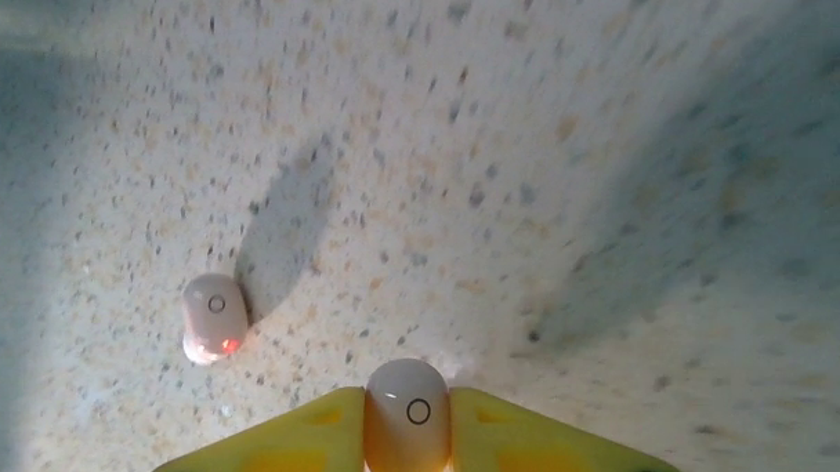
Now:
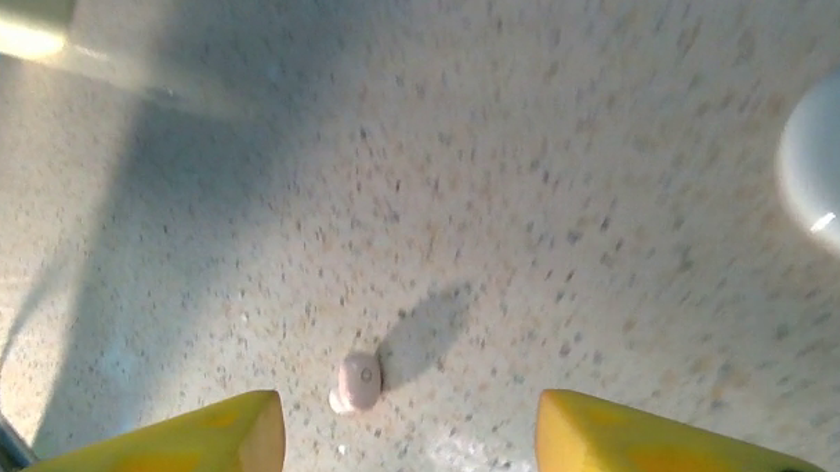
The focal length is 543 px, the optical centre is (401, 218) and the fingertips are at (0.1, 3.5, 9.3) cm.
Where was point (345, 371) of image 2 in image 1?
[187, 305]
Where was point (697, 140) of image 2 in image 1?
out of view
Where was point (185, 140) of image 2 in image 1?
out of view
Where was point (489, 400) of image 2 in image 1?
[386, 301]
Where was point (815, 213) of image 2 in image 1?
out of view
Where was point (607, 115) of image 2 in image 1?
out of view
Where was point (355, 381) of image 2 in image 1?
[203, 315]
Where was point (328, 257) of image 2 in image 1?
[155, 157]
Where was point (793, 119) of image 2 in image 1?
out of view
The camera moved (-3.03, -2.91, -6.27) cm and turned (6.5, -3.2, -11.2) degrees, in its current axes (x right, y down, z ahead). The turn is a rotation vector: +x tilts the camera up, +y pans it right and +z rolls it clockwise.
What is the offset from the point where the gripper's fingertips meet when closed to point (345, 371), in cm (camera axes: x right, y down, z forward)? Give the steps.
Same point in image 1: (187, 305)
Lens distortion: small
With the camera's turn undone = (187, 305) rotated by (-6.5, 3.2, 11.2) degrees = (199, 326)
Disparity in x = 199 - 345 = -146 px
Pixels from centre = 199 - 401 = -202 px
Depth = (focal length · move right - pixels from centre · move ahead) / disparity = (543 · (-3.03) - (-202) · (-6.27)) / (-146) = (-1645.29 - 1266.54) / (-146) = -2911.83 / (-146) = 19.9 cm
Right of the camera = (x - centre x) · depth / focal length = (345 - 401) · 19.9 / 543 = -2.1 cm
Down from the camera = (y - centre y) · depth / focal length = (371 - 218) · 19.9 / 543 = 5.6 cm
From the fingertips = (right, down, depth) - fingertips = (-2.1, 5.6, 19.9) - (0.1, 3.5, 9.3) = (-2.2, 2.1, 10.6) cm
Between the fingers? no
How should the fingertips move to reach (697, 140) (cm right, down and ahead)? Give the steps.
Same point in image 1: out of view, so can't triangulate
Depth ≈ 14.6 cm
Right of the camera = (x - centre x) · depth / focal length = (697 - 401) · 14.6 / 543 = 8.0 cm
Down from the camera = (y - centre y) · depth / focal length = (140 - 218) · 14.6 / 543 = -2.1 cm
From the fingertips = (right, down, depth) - fingertips = (8.0, -2.1, 14.6) - (0.1, 3.5, 9.3) = (7.9, -5.6, 5.3) cm
Between the fingers? no
